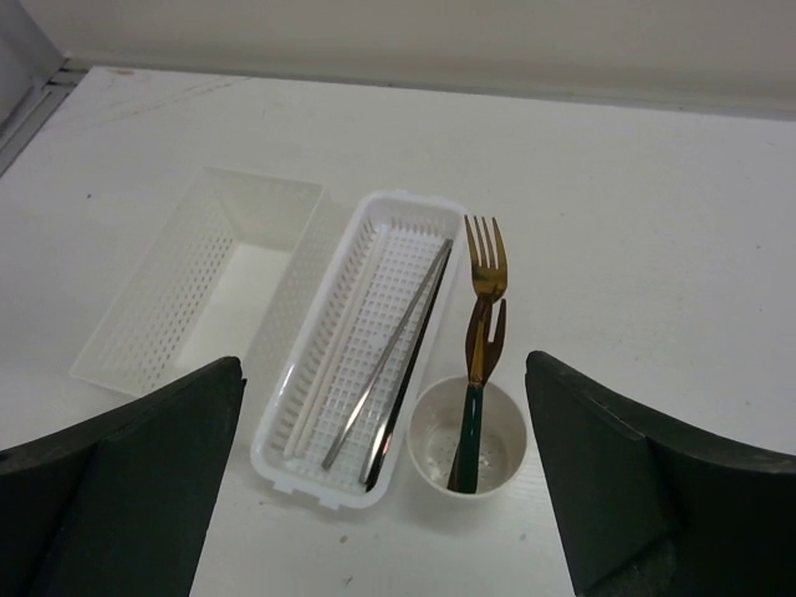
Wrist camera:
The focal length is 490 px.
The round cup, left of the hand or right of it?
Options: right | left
right

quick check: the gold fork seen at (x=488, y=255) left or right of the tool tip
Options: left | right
right

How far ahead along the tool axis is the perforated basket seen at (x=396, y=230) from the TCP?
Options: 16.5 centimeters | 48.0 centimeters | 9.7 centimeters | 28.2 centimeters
28.2 centimeters

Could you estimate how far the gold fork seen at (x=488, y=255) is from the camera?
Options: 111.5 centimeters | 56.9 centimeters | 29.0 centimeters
29.0 centimeters

